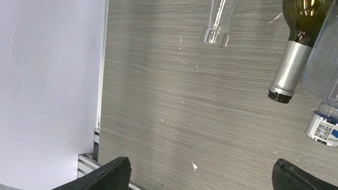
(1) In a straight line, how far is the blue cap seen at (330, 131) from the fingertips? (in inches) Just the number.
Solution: 5
